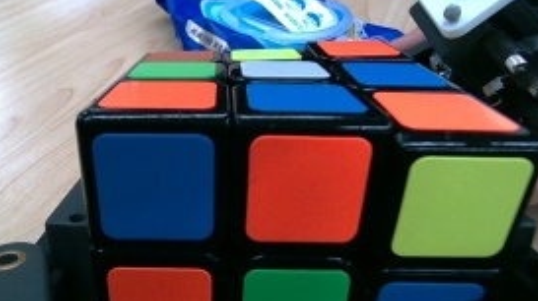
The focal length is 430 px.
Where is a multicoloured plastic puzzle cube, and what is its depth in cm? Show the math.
Location: (308, 181)
Endpoints: (91, 224), (521, 224)
Size in pixels = 521 - 91 = 430 px
True size ≈ 6.4 cm
Distance = focal length · true size / size in pixels = 430 · 6.4 / 430 = 6.4 cm
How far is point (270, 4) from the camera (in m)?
0.306
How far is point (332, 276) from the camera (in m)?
0.067
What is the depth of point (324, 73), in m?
0.081
